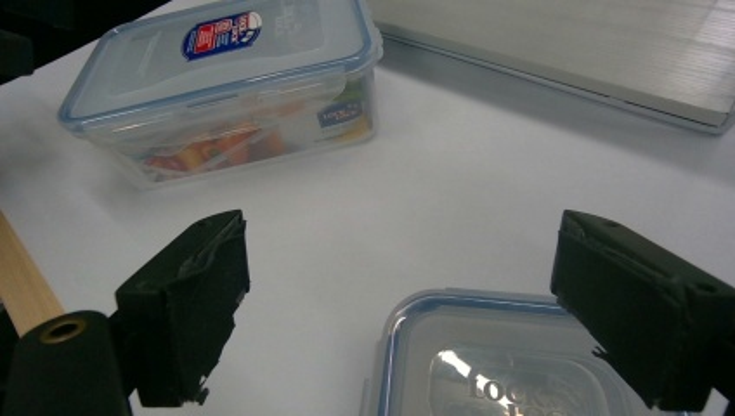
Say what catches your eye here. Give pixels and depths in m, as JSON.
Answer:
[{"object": "big box", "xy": [226, 78], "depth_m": 0.220}]

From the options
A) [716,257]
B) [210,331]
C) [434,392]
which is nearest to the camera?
[210,331]

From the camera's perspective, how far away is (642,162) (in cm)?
22.3

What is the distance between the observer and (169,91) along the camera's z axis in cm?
22.3

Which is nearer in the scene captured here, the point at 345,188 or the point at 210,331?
the point at 210,331

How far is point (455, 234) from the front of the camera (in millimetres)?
213

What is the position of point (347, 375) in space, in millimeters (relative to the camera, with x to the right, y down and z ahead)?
(-9, 78, 176)

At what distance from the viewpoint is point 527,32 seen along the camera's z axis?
0.294m

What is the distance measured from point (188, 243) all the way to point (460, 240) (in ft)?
0.528

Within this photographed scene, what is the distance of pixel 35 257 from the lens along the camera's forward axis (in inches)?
9.76

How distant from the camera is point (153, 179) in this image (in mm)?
263

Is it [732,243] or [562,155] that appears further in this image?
[562,155]

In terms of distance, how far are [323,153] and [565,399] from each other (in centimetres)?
20.4

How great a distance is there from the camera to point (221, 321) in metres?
0.077

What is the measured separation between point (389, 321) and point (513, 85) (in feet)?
0.717

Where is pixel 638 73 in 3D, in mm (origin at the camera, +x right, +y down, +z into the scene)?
(180, -89, 248)

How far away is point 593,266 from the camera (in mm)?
79

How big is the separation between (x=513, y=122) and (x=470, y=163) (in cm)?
4.8
